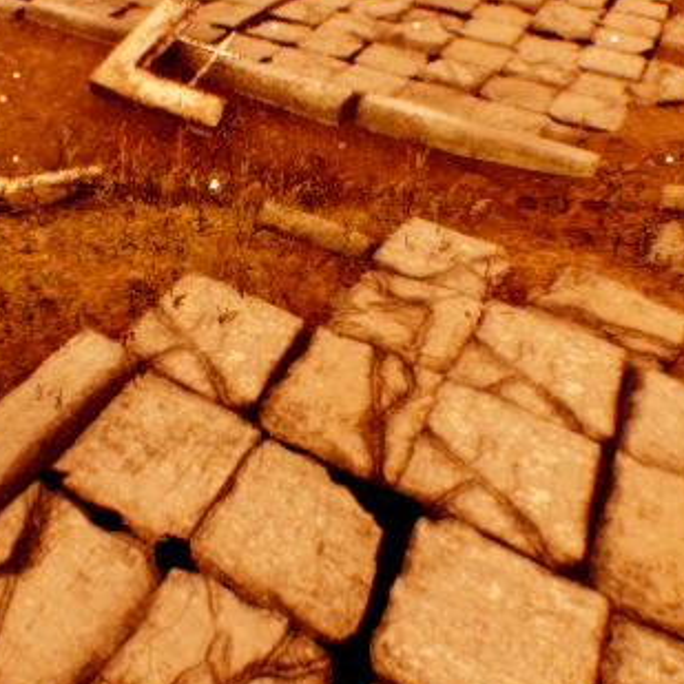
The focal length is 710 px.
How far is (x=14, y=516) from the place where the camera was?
3.08 metres

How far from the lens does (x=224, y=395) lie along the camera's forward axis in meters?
3.81

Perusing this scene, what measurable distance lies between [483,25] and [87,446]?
352 inches

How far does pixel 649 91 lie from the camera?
9.03 metres

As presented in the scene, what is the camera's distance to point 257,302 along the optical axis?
14.1 feet

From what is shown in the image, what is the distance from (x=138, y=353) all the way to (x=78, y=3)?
787cm

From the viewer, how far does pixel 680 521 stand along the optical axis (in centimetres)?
364

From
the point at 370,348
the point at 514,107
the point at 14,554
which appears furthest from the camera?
the point at 514,107

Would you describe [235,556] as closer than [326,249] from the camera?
Yes

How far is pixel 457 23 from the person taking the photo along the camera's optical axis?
10274 mm

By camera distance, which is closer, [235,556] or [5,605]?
[5,605]

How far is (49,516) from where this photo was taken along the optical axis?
311 cm

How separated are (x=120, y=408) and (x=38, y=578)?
0.96 m

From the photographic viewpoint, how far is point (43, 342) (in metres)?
4.05

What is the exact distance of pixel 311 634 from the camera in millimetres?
3014

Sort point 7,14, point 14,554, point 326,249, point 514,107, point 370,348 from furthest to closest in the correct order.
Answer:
point 7,14, point 514,107, point 326,249, point 370,348, point 14,554

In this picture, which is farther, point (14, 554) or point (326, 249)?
point (326, 249)

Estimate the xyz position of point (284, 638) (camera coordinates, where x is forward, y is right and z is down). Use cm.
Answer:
(290, -25, 116)

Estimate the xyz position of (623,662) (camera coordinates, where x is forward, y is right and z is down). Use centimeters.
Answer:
(315, 111, 128)

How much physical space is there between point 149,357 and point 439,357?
64.8 inches

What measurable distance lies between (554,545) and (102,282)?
2984mm

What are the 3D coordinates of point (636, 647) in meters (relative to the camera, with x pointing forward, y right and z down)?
(3.20, 1.18, 1.24)

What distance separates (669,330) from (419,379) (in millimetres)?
1815
